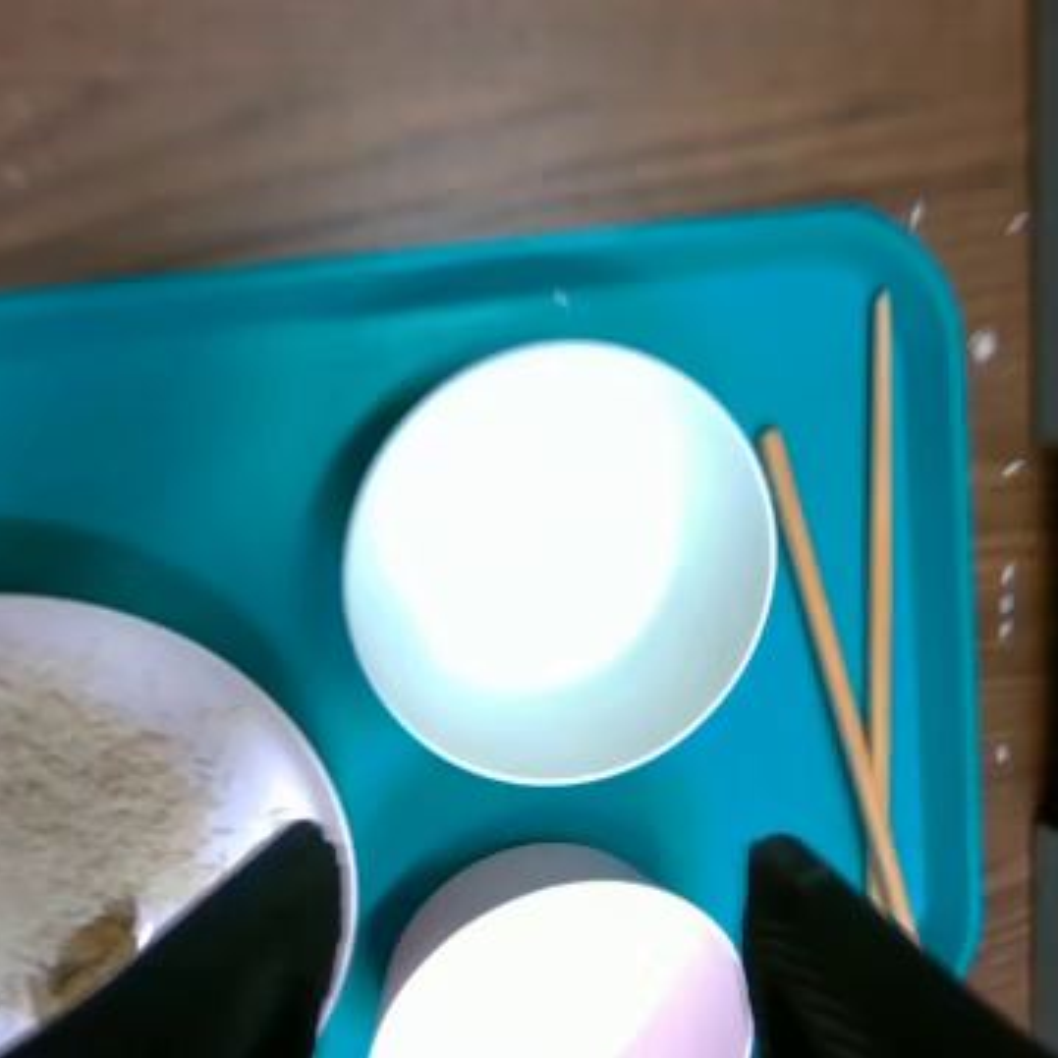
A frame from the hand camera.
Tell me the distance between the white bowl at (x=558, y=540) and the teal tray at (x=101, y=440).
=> Close to 13.3 cm.
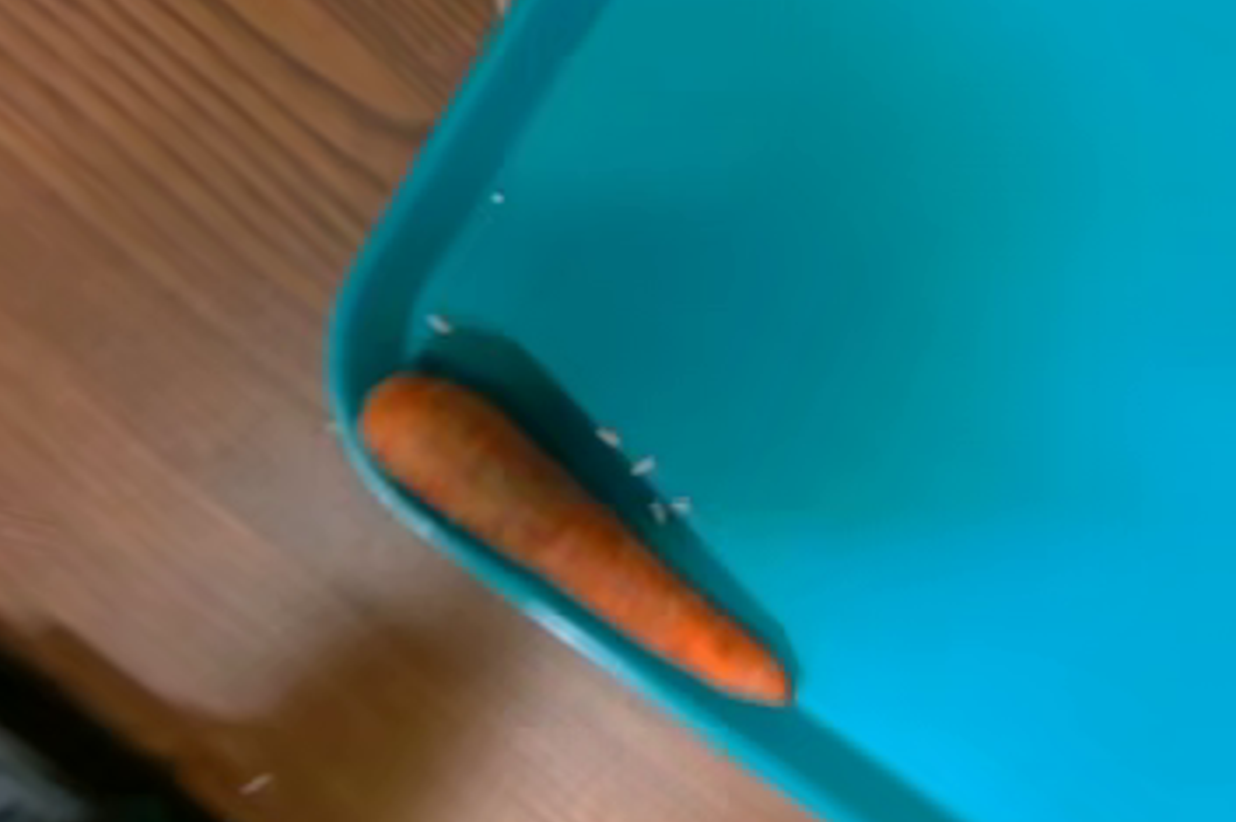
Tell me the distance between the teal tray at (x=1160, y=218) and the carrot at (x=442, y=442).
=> Close to 17.1 cm.
